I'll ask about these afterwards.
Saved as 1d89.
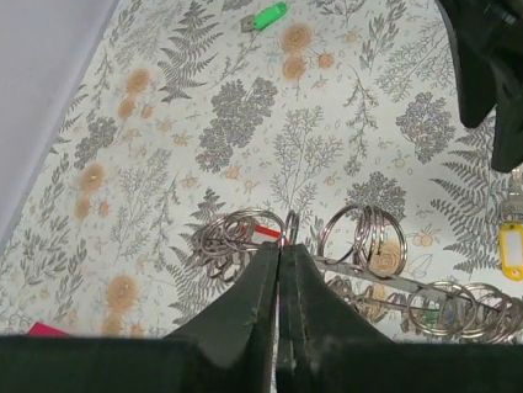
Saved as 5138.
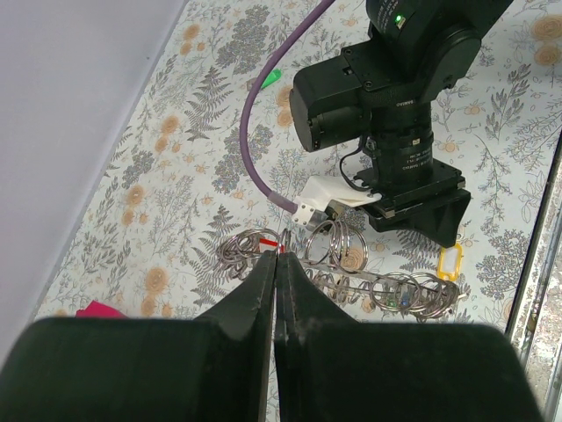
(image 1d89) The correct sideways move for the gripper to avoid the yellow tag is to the left.
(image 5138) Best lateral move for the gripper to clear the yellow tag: left.
